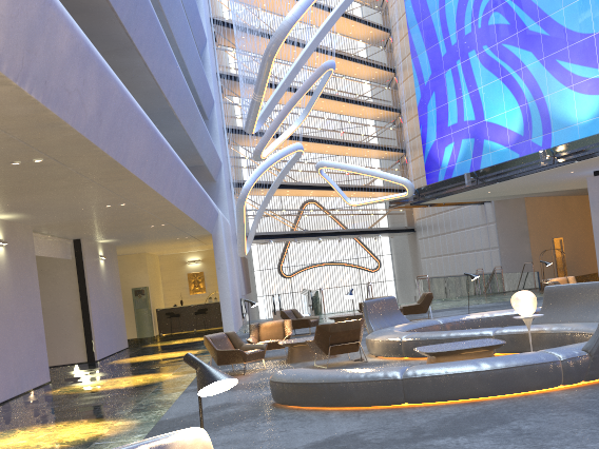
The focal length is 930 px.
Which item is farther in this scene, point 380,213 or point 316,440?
point 380,213

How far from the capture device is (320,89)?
3049 centimetres

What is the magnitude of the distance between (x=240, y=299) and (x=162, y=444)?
116 feet

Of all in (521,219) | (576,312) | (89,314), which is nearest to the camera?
(576,312)

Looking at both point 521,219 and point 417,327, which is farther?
point 521,219

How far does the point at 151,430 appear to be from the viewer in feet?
35.7

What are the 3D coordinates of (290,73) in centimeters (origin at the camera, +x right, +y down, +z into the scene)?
(-27, -453, 2831)

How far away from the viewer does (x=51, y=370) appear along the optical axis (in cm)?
2420

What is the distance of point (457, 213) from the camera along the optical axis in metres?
51.5

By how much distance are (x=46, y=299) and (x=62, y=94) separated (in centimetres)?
1753

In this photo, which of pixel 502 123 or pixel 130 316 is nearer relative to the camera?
pixel 502 123

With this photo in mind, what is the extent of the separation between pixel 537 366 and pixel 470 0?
28.5 m

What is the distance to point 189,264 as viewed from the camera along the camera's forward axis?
42.7 m

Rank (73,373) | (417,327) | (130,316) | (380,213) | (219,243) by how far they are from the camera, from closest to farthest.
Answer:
(417,327) → (73,373) → (219,243) → (130,316) → (380,213)

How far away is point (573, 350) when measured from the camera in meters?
10.4

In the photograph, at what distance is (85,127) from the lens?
10.5m

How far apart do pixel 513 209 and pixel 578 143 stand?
58.7 feet

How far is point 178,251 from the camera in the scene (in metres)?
40.9

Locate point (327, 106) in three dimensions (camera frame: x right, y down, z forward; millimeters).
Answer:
(1633, -6868, 55239)

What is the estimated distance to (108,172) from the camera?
13.7 meters

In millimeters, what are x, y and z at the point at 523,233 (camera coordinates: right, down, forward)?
(10969, 453, 45925)

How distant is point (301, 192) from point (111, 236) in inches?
968

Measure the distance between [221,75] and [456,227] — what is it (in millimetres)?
16060
